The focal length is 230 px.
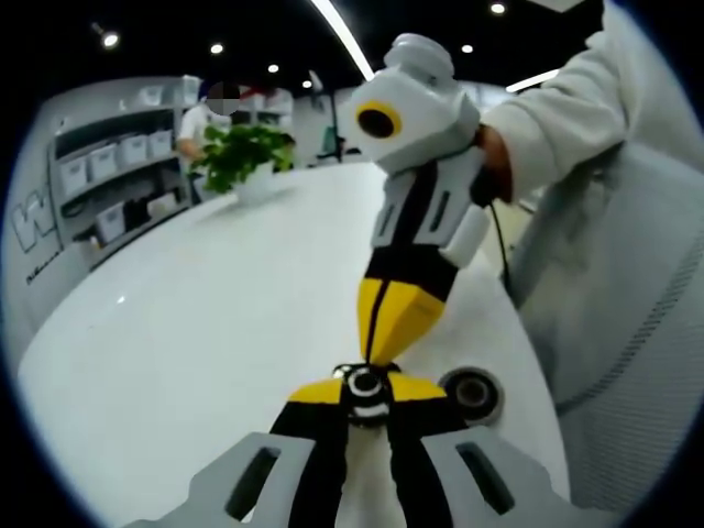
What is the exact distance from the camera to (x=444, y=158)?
0.125m

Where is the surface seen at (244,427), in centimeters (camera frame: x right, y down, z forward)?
(-7.3, 9.9, 10.9)

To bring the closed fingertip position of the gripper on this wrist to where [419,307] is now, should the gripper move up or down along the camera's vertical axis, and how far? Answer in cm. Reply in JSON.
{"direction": "up", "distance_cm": 4.0}

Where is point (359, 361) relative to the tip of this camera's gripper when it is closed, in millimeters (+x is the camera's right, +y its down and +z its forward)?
(-4, 6, 41)

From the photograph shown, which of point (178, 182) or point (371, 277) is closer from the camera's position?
point (371, 277)

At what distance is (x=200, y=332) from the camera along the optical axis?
187 millimetres

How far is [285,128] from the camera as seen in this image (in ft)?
12.022

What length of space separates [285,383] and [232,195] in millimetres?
1173

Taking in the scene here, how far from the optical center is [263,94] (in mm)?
2920

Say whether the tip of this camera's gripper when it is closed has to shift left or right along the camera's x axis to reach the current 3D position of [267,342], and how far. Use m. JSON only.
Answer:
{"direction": "left", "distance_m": 0.080}

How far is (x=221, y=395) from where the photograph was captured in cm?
12.9

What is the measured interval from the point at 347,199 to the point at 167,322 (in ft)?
1.592

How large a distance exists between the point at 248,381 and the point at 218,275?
0.201 meters

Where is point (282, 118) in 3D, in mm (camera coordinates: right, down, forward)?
(-1453, -2822, 3521)

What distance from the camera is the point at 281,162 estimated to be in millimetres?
682

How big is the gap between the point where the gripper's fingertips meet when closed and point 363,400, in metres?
0.012

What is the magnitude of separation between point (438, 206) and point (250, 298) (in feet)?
0.686

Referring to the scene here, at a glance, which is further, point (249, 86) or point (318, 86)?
point (249, 86)

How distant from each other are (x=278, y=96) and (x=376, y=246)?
4743 mm

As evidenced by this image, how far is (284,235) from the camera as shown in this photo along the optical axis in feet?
1.282

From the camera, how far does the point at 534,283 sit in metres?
0.191

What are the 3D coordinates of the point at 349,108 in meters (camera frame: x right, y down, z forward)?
(-0.007, -0.097, 0.117)

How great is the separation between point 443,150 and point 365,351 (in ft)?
0.415

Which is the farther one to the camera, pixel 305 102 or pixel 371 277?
pixel 305 102

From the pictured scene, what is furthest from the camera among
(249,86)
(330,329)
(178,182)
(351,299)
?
(249,86)

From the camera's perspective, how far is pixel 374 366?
12.9 cm

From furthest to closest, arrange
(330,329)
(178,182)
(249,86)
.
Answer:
(249,86) → (178,182) → (330,329)
